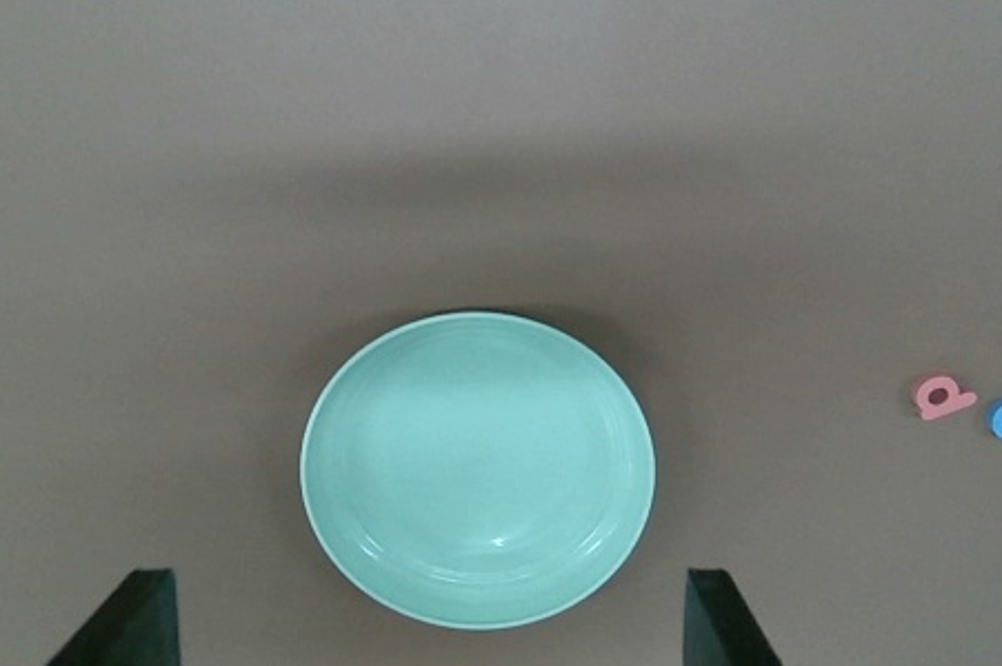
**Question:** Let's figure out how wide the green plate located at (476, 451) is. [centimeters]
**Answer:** The green plate located at (476, 451): about 19.9 cm.

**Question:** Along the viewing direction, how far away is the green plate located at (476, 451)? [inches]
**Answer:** I'd estimate 19.7 in.

